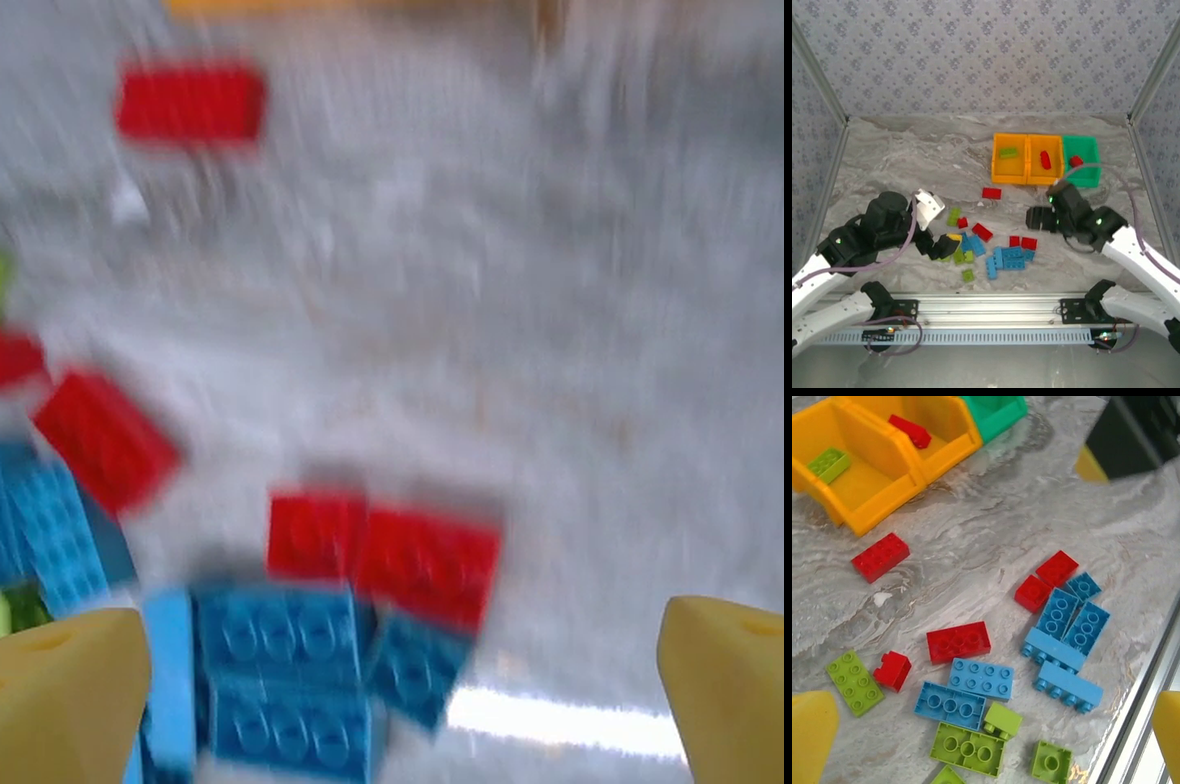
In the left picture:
The off-center distance of the pale glare at (557, 719) from the gripper centerline is 0.058m to the right.
The forward distance from the fingertips along the approach axis to the pale glare at (557, 719) is 0.087m.
